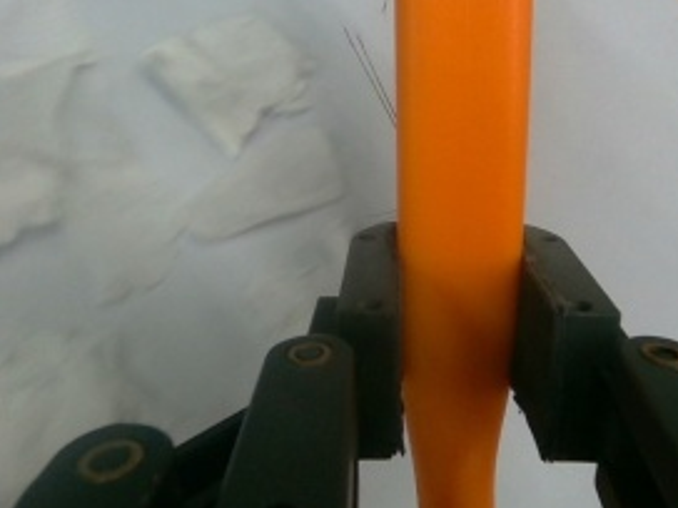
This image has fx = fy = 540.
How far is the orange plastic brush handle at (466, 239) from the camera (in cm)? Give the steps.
Physical size ≈ 2.1 cm
Endpoints: (397, 239), (522, 239)
Apparent size = 522 - 397 = 125 px
Depth = focal length · physical size / apparent size = 540 · 2.1 / 125 = 9.1 cm
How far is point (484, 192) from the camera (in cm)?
8.8
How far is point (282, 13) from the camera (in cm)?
20.9
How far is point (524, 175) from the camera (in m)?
0.091
